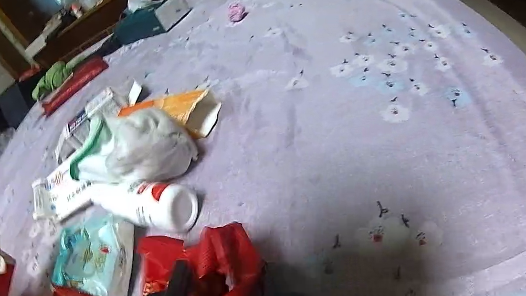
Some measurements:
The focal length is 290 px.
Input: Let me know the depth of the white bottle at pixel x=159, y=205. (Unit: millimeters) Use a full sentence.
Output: The white bottle at pixel x=159, y=205 appears at a camera distance of 167 millimeters.
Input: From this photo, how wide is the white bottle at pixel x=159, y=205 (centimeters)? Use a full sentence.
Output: Measured across, the white bottle at pixel x=159, y=205 comes to 2.8 centimeters.
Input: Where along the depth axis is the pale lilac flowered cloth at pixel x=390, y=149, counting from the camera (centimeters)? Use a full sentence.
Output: From where the picture was taken, the pale lilac flowered cloth at pixel x=390, y=149 is about 15.2 centimeters away.
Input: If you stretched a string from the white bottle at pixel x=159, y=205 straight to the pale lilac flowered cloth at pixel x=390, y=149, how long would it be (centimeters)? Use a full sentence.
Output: Between the white bottle at pixel x=159, y=205 and the pale lilac flowered cloth at pixel x=390, y=149, the distance is 14.0 centimeters.
